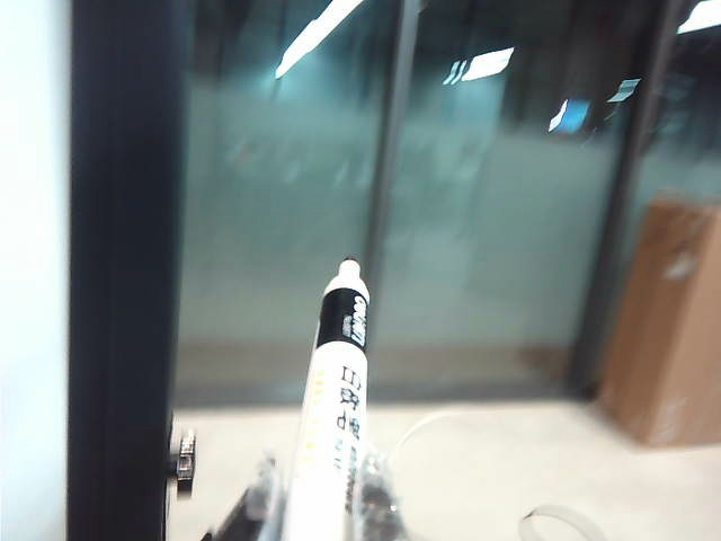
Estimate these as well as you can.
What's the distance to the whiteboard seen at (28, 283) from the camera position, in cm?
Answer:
17.0
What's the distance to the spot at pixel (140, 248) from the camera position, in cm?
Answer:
16.4
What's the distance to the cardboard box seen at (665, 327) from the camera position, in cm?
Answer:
152.3
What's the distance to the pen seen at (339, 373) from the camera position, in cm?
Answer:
11.3
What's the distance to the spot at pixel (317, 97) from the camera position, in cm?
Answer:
149.5
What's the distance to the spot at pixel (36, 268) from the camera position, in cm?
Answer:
17.0
